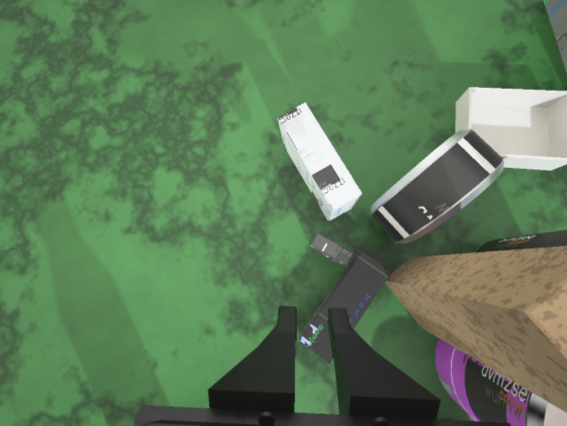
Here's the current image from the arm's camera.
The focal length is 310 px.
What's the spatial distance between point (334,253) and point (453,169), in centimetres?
8.4 centimeters.

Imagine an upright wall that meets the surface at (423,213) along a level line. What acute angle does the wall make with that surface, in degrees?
49 degrees.

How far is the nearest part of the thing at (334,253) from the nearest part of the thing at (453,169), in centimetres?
3.0 centimeters.

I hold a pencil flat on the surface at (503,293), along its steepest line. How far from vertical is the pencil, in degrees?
0 degrees.

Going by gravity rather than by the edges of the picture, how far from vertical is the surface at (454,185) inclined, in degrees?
80 degrees.

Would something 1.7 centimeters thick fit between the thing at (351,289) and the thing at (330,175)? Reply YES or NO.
YES.

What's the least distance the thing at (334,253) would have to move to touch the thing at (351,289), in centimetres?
0.6 centimeters.

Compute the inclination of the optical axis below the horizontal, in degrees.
79 degrees.

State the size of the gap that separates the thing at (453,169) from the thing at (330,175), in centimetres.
1.0 centimeters.

